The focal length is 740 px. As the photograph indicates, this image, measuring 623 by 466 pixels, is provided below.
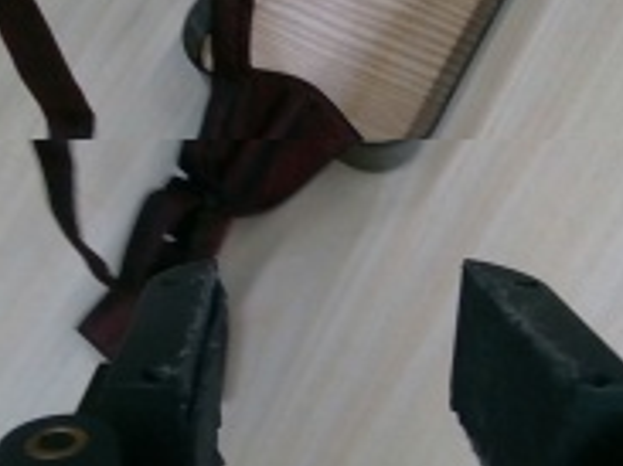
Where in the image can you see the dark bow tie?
[263, 137]

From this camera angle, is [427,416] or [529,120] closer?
[427,416]

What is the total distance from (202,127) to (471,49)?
10.4 centimetres

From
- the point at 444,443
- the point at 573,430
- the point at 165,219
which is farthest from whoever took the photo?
the point at 165,219

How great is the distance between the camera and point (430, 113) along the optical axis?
0.891 ft

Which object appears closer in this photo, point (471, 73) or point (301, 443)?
point (301, 443)

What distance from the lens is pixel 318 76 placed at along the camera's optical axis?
28.3 cm

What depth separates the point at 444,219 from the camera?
0.276 m

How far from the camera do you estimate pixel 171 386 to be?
0.238ft

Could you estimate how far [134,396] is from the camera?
0.072 m

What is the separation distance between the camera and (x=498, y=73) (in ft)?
0.945

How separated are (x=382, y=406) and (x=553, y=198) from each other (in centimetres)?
9.8

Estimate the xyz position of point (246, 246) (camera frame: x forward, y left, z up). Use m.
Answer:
(0.278, 0.025, -0.005)

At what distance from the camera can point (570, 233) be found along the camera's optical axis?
10.69 inches

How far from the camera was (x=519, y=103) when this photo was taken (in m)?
0.284

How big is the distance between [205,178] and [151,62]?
6.3 cm

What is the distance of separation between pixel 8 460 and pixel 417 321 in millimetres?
213

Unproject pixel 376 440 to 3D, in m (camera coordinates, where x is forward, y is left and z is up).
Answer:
(0.259, -0.023, -0.074)
